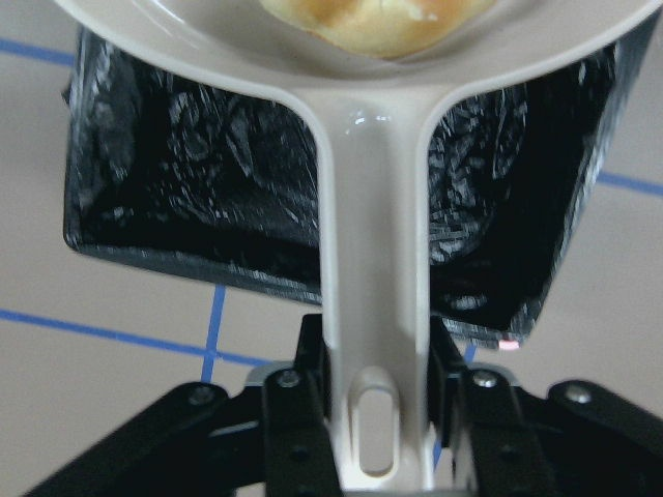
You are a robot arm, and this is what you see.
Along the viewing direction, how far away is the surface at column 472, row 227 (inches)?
14.2 in
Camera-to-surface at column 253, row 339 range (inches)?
17.4 in
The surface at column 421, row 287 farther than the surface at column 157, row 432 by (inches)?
1.7 in
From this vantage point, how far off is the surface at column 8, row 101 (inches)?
15.4 in
